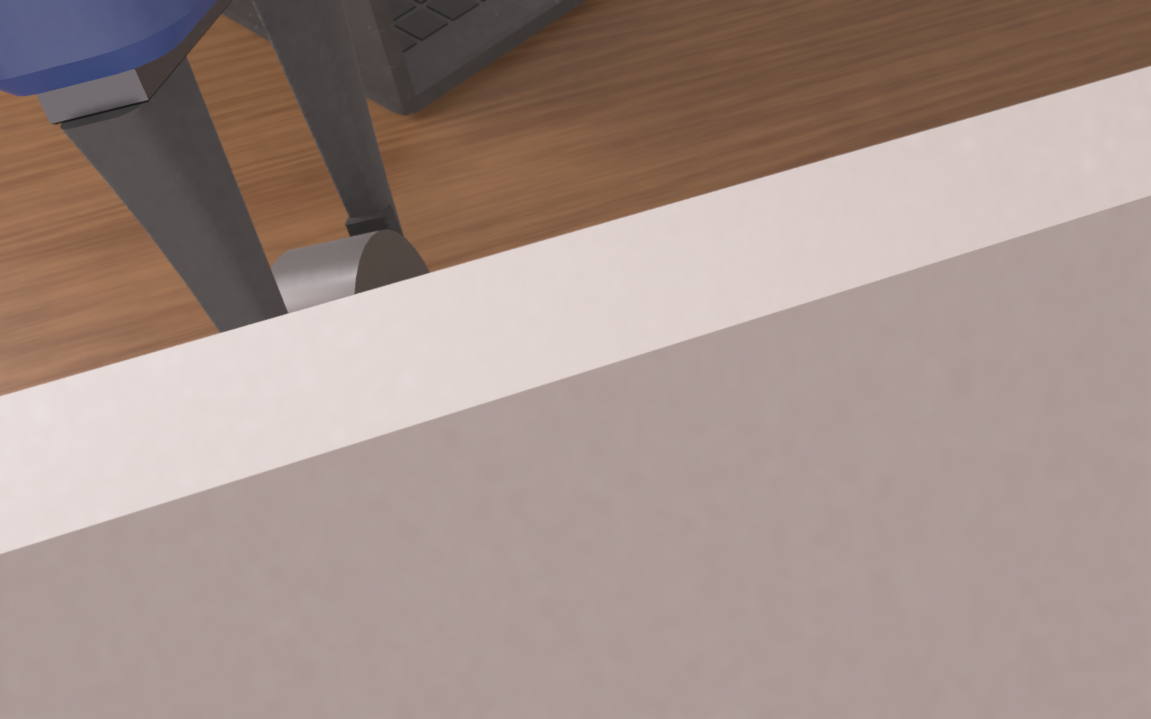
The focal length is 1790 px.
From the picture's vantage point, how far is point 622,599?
0.21m

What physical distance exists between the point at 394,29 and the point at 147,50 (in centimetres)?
44.7

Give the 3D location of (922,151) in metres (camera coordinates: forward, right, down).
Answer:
(0.205, 0.040, -0.024)

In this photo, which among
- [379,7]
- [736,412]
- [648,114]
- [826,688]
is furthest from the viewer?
[648,114]

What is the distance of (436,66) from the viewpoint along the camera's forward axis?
73.7 cm

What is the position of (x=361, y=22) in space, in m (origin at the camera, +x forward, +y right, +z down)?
(0.693, -0.083, -0.131)

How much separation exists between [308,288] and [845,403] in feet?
0.49

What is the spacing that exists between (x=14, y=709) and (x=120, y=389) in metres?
0.03

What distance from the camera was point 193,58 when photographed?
0.76 metres

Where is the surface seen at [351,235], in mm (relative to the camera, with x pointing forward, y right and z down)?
(362, -45, -25)

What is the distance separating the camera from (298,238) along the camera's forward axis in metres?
0.68

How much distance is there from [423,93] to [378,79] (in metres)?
0.02

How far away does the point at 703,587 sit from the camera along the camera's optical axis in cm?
21.6

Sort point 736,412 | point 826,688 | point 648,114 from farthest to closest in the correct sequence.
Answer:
point 648,114 > point 826,688 > point 736,412

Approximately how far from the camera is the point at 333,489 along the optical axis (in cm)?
17.7

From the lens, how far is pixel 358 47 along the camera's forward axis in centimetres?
71.1

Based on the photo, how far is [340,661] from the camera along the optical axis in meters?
0.20

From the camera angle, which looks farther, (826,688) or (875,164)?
(826,688)

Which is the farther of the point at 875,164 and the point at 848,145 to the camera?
the point at 848,145

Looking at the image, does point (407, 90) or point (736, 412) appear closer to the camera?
point (736, 412)

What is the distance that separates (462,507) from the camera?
187 millimetres

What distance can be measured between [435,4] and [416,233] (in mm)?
134

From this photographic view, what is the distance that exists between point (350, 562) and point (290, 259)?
0.523 ft
